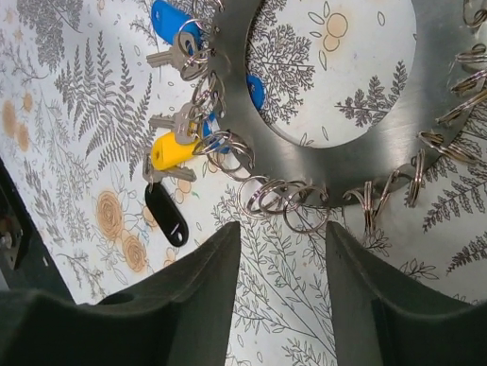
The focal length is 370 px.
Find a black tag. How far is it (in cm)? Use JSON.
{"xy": [162, 206], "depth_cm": 24.4}
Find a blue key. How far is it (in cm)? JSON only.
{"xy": [168, 19], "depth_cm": 22.0}
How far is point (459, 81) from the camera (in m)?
0.136
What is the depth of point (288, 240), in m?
0.190
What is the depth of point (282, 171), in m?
0.186
